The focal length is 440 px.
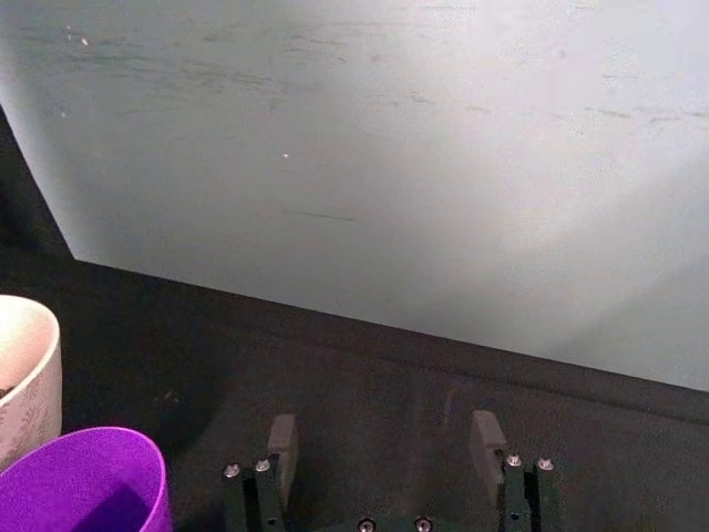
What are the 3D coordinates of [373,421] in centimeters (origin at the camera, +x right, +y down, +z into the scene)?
(1.4, 10.5, 29.5)

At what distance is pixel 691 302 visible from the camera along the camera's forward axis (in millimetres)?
584

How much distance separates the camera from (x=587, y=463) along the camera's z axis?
0.886ft

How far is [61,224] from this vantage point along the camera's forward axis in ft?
2.813

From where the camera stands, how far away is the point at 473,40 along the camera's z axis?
50.9 cm

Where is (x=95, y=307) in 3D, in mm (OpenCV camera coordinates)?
(-229, 36, 384)

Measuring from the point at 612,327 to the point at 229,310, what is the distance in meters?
0.551

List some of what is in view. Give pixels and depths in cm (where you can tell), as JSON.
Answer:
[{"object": "cup", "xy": [85, 484], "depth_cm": 19.2}, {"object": "bowl", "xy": [26, 372]}]

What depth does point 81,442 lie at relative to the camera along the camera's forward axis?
18.3 cm

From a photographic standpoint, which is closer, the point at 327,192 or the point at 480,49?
the point at 480,49

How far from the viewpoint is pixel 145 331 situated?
0.361m

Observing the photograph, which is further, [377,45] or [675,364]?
[675,364]

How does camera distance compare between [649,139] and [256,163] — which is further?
[256,163]

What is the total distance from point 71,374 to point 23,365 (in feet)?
0.175

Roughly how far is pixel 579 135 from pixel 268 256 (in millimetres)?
496

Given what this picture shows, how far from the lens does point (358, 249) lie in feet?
2.266

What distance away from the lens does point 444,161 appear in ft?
1.924

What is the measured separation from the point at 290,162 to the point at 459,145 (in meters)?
0.245
